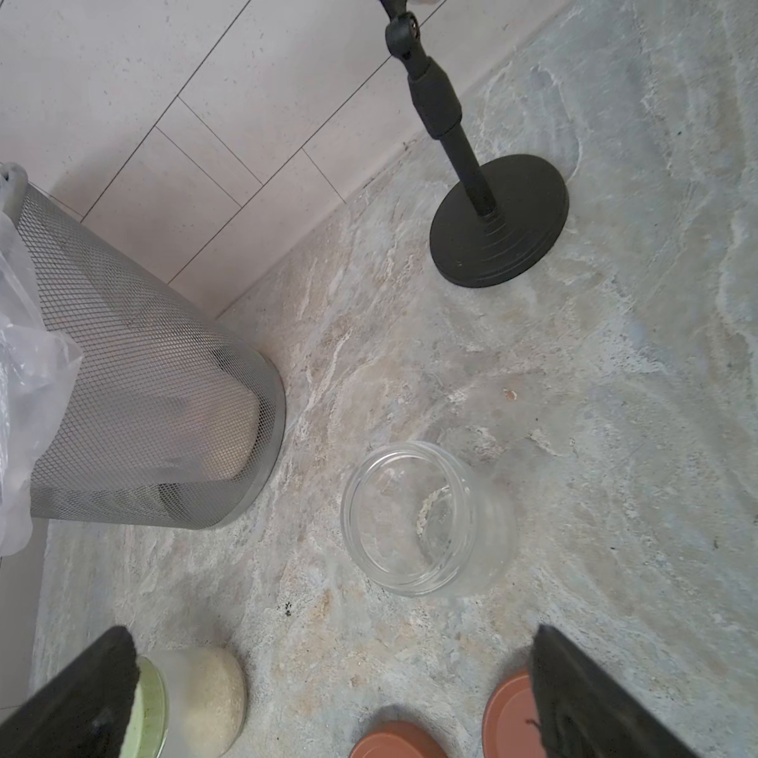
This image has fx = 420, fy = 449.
Prompt: If the gripper ignored the item closer to the image's top edge, which of the jar at pixel (x=426, y=519) or the smooth rust-red round lid at pixel (x=510, y=717) would it pick?
Response: The smooth rust-red round lid.

Prompt: If the photo were flipped upside down, which of the smooth rust-red round lid at pixel (x=510, y=717) or the jar at pixel (x=426, y=519) would end up nearer the top edge?
Response: The smooth rust-red round lid.

